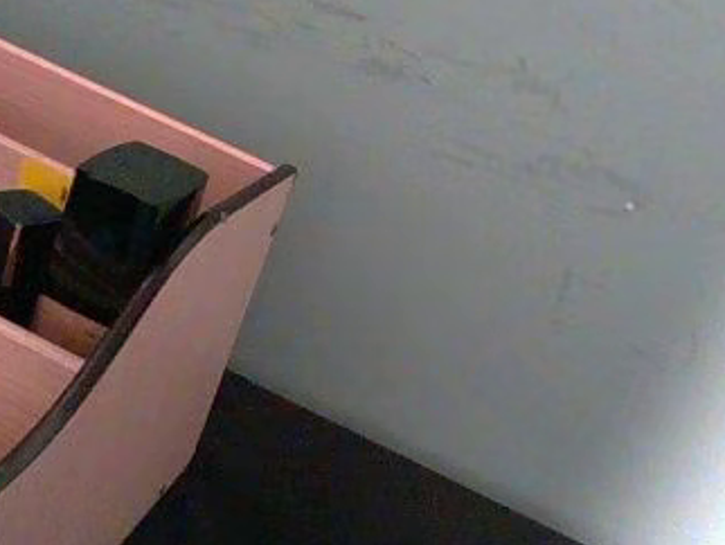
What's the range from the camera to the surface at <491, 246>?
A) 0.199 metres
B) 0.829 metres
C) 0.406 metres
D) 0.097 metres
C) 0.406 metres
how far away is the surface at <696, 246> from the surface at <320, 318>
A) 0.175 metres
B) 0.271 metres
A) 0.175 metres
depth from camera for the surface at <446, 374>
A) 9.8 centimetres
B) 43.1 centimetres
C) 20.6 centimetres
B) 43.1 centimetres
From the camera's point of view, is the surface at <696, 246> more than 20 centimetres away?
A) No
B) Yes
B) Yes
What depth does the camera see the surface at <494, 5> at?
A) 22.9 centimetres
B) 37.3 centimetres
B) 37.3 centimetres
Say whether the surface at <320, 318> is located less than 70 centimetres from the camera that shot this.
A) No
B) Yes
B) Yes
